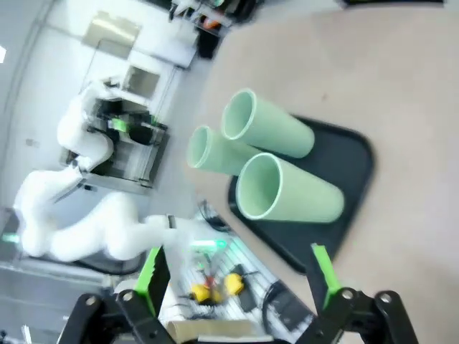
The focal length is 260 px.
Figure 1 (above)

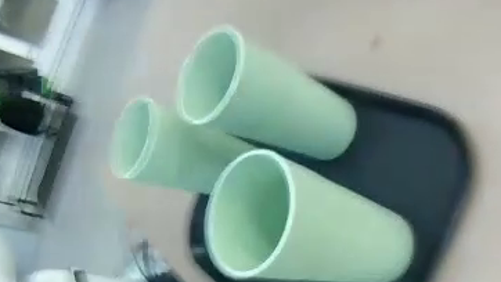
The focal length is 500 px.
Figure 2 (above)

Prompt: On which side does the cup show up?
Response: right

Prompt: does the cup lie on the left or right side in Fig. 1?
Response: right

